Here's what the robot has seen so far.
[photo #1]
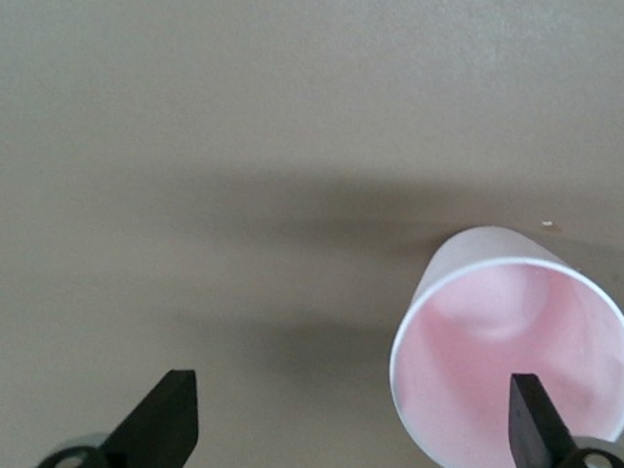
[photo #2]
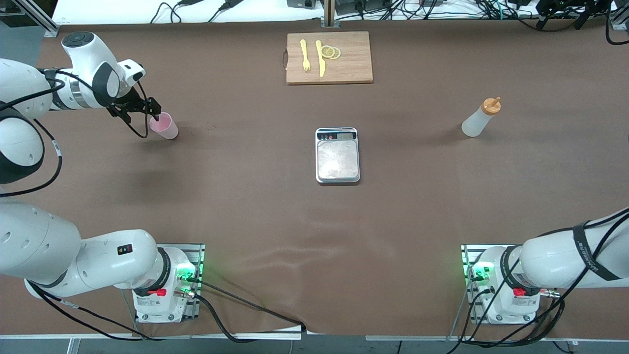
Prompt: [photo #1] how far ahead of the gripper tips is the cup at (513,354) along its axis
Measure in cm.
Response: 6.7

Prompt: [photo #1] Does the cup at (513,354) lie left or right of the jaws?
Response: right

